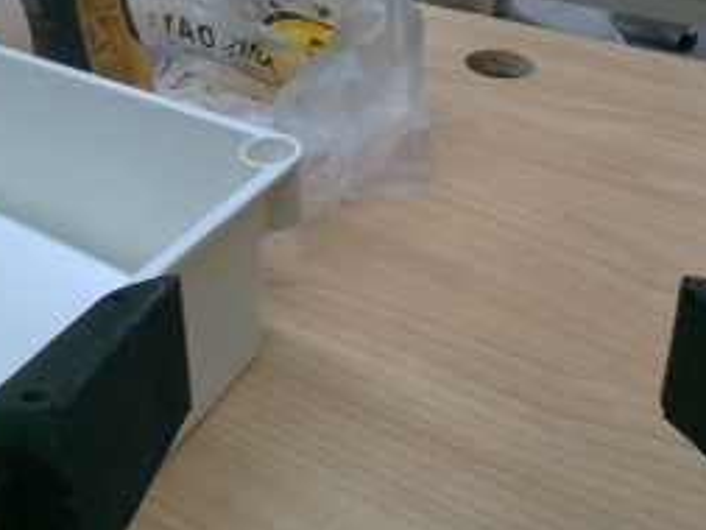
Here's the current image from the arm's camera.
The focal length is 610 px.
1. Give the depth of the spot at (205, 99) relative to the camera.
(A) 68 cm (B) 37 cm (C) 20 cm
B
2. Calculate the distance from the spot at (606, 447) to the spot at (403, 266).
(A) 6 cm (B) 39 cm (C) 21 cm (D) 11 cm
D
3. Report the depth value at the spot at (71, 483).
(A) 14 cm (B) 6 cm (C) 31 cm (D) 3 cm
B
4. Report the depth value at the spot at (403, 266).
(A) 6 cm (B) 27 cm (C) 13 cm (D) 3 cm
B
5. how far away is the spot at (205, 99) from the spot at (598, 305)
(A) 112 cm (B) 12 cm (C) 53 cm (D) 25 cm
D
